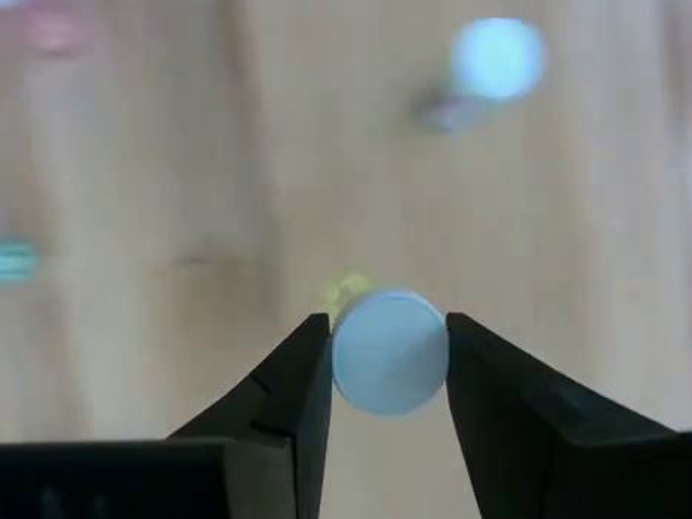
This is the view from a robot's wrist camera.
[request] Which sits closer to the camera, pixel (206,257) or the yellowish bottle at (387,350), in this frame?
a: the yellowish bottle at (387,350) b: pixel (206,257)
[reply] a
[request] Looking at this photo, what's the depth of pixel (40,221)?
a: 0.94m b: 0.48m c: 0.24m
[reply] c
[request] Depth estimate for pixel (123,319), please.
a: 1.13m b: 0.12m c: 0.25m d: 0.53m
[reply] c
[request] What's the z-distance of pixel (89,329) from the camera?
a: 0.39m b: 0.25m
[reply] b
[request] How far is it from the yellowish bottle at (387,350) over to pixel (123,319)?
a: 0.12m b: 0.19m
[reply] b
[request] I want to know how far pixel (520,328) is from the camera.
a: 0.22m b: 0.38m
[reply] a
[request] Estimate the camera's range to pixel (110,266).
a: 0.25m b: 0.10m c: 0.16m
[reply] a
[request] Where along the depth axis is pixel (98,110), counting from the camera?
a: 0.06m b: 0.12m c: 0.24m
[reply] c
